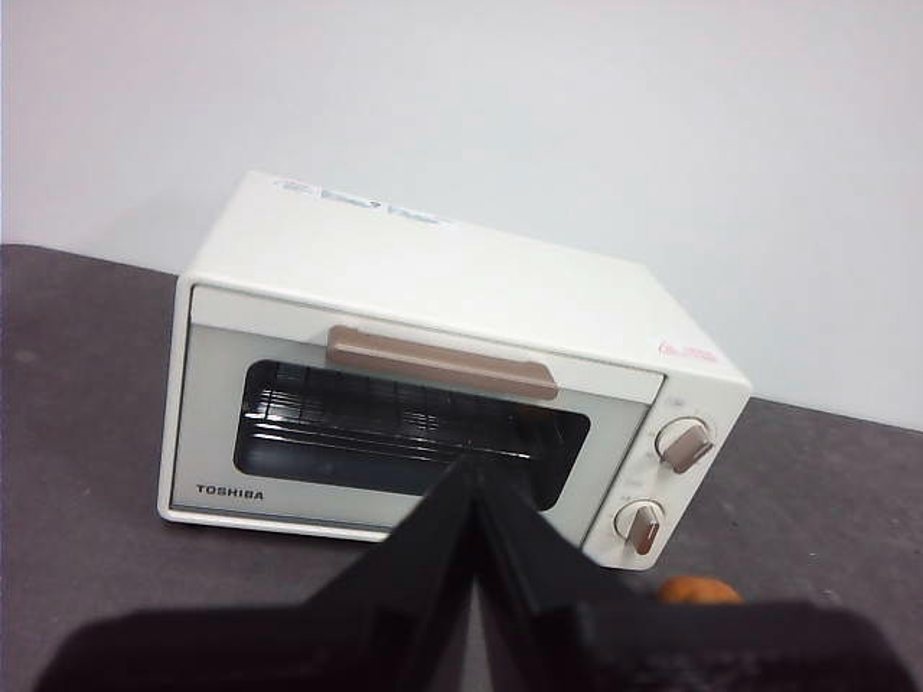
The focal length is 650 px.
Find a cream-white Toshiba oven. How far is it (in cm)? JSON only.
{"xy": [364, 342], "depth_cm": 36.3}
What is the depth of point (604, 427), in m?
0.44
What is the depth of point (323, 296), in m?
0.37
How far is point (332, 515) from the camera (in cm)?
45.3
